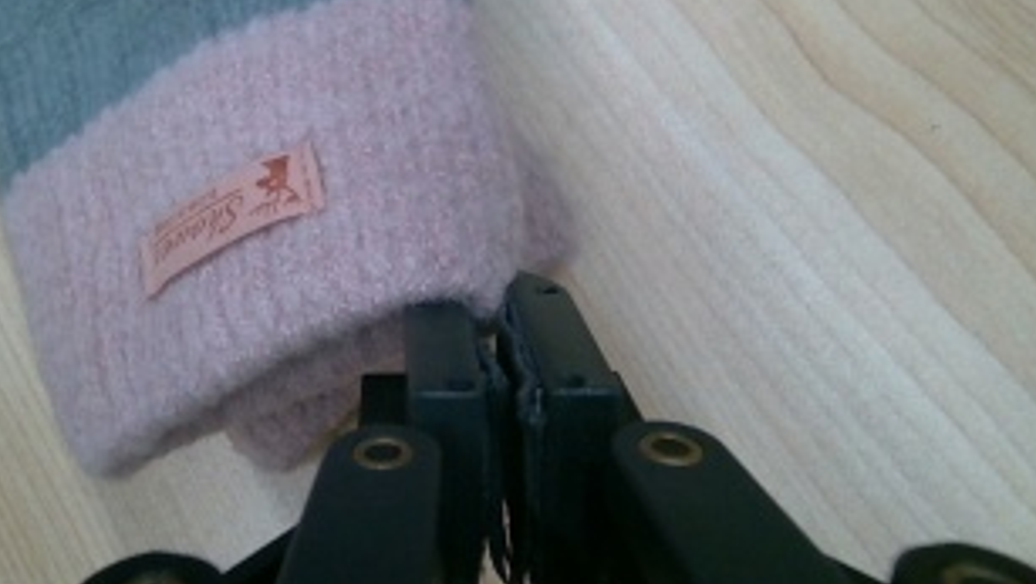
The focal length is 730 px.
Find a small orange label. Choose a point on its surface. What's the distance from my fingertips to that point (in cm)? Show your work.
Where the fingertips would meet: at (474, 336), depth ≈ 11.2 cm
Small orange label: at (268, 194), depth ≈ 9.7 cm
Forward = object depth − fingertip depth = 9.7 − 11.2 = -1.5 cm
Right of the fingertips ≈ -2.9 cm
Down from the fingertips ≈ -2.0 cm
Distance = √(forward² + right² + down²) = √((-1.5)² + (-2.9)² + (-2.0)²) = 3.8 cm
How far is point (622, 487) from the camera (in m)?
0.069
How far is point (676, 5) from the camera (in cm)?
16.2
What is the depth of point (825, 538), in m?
0.141
